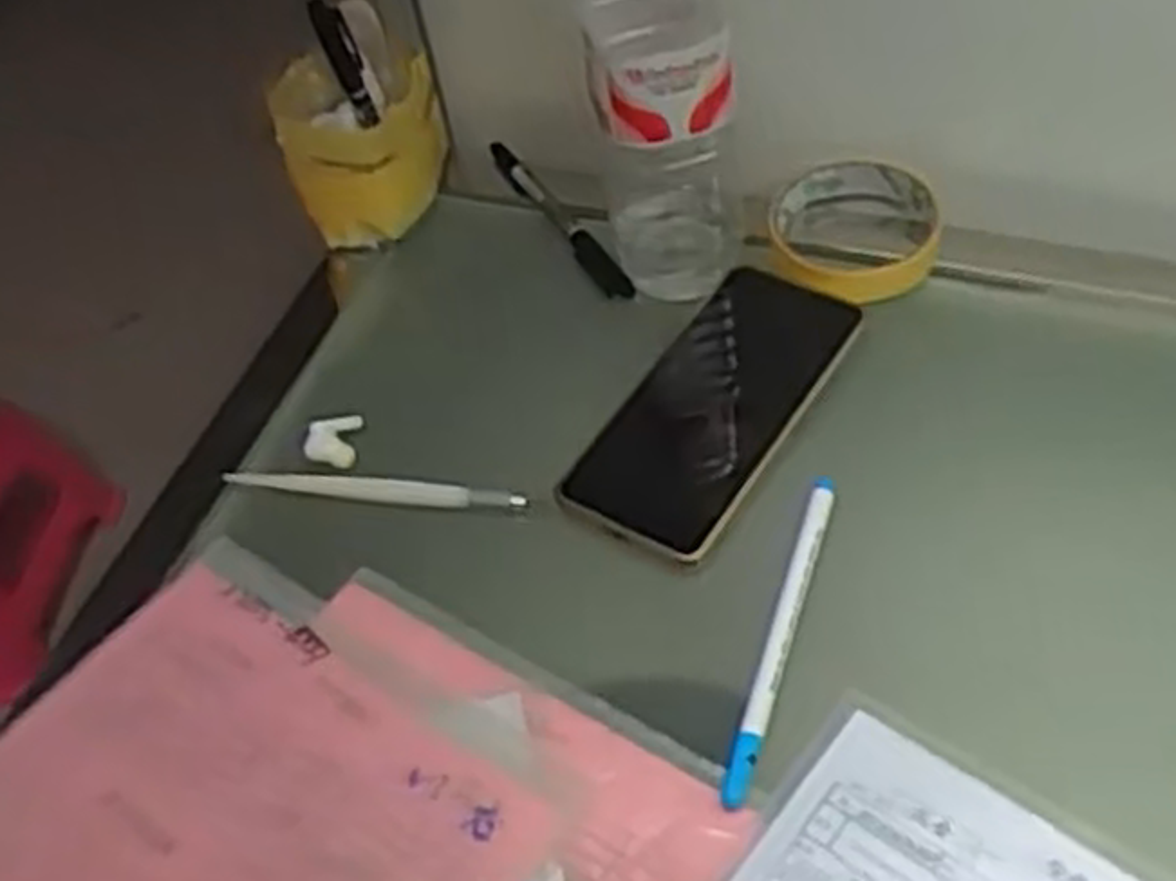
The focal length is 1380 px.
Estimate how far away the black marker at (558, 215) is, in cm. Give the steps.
Edge pixels: (493, 141), (628, 299)
Physical size across the view ~ 10.7 cm
Apparent size = sqrt((628 - 493)**2 + (299 - 141)**2) = 208 px
Distance from the camera = focal length * physical size / apparent size = 1380 * 10.7 / 208 = 71.0 cm
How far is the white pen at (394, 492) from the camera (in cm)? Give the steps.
Edge pixels: (223, 479), (528, 502)
Physical size across the view ~ 13.6 cm
Apparent size = sqrt((528 - 223)**2 + (502 - 479)**2) = 306 px
Distance from the camera = focal length * physical size / apparent size = 1380 * 13.6 / 306 = 61.3 cm
